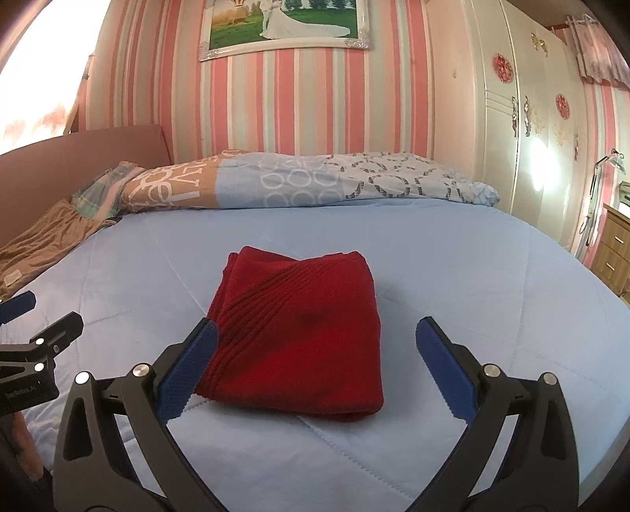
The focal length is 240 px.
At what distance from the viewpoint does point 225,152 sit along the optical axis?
1545 millimetres

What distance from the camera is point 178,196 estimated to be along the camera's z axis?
884 millimetres

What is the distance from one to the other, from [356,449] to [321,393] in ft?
0.23

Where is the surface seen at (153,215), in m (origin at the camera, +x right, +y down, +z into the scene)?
(-0.706, -0.155, 0.886)

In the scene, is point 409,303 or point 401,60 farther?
point 401,60

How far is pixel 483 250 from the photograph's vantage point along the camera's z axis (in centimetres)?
54.0

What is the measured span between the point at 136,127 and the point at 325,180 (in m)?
1.55

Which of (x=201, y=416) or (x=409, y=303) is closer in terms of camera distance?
(x=201, y=416)

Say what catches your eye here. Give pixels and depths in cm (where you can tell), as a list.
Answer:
- white wardrobe (524, 118)
- light blue bedspread (473, 276): 43.6 cm
- folded red knitted garment (303, 331): 25.0 cm
- patterned folded duvet (315, 181): 88.2 cm

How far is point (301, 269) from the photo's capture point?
32.9 centimetres

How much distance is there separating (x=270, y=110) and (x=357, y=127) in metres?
0.67

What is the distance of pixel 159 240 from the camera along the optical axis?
0.64 meters

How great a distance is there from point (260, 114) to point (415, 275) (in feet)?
5.54

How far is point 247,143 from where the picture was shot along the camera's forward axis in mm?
1700

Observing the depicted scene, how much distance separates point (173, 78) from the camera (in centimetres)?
138.8

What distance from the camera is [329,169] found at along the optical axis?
93.7 centimetres

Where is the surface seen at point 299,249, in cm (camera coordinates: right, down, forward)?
(-3.7, -0.3, 57.0)

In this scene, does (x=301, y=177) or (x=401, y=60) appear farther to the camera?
(x=401, y=60)
